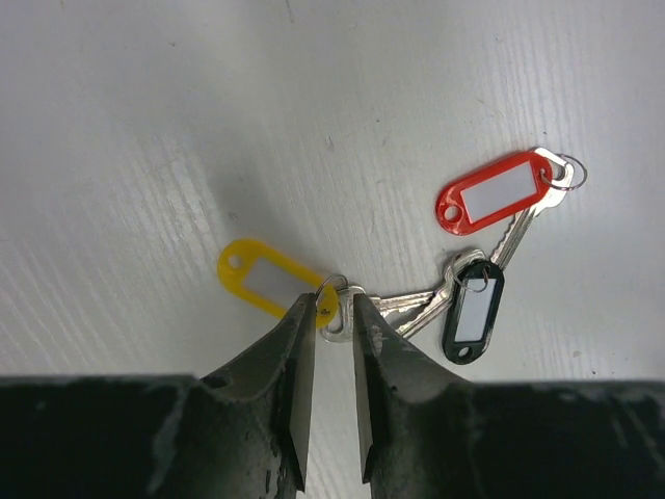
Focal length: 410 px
Q1. From the camera's perspective, does the hand sit right or left of the red-tagged key at (504, 187)?
A1. Left.

Q2. With respect to the red-tagged key at (504, 187), is the yellow-tagged key at (262, 276) on the right or the left as seen in the photo?
A2. Left.

Q3. If we want the gripper closer to the black-tagged key at (472, 314), do we nudge it right or left?
A3. Right.

Q4. As seen in the frame, should the yellow-tagged key at (262, 276) be carried up or down to reach the red-tagged key at (504, 187)?
A4. Up.

Q5. which way does the red-tagged key at (504, 187) move in the image to get to the black-tagged key at (472, 314), up or down?
A5. Down.

